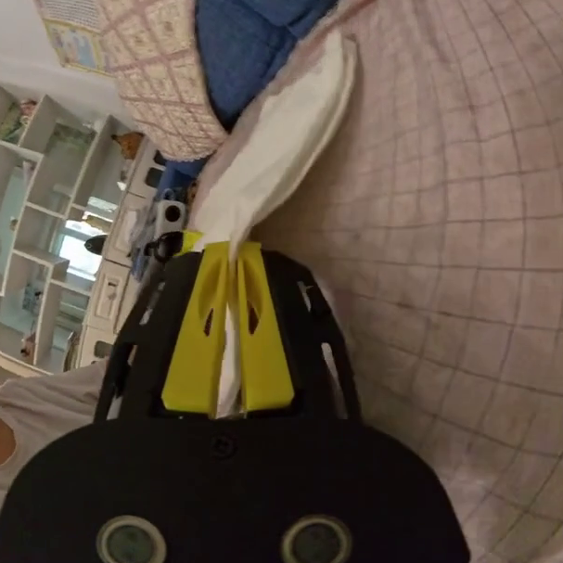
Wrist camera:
What's nearer the camera in this picture, pixel (188, 115) or pixel (270, 339)? Reply in plain English.

Pixel (270, 339) is closer.

Which one's nearer, pixel (79, 209) or pixel (389, 423)? Reply in plain English.

Pixel (389, 423) is closest.

Which lies at a shorter distance from the camera: pixel (452, 128) or pixel (98, 201)? Reply in plain English.

Pixel (452, 128) is in front.

